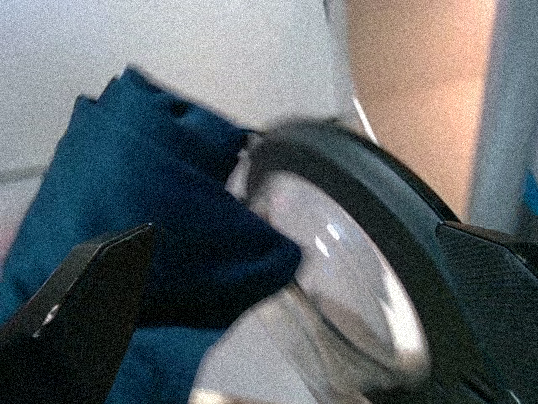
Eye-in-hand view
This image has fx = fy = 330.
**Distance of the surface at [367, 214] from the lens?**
About 29.3 cm.

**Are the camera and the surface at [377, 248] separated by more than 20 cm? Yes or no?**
Yes.

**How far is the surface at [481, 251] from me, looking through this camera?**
About 8.5 cm.

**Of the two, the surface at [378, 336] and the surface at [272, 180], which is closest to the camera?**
The surface at [378, 336].

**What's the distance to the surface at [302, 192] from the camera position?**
About 37.9 cm.

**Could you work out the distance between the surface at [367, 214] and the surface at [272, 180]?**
About 16.3 cm.

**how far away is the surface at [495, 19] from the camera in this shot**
About 19.7 cm.

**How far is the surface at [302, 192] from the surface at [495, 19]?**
About 22.9 cm.

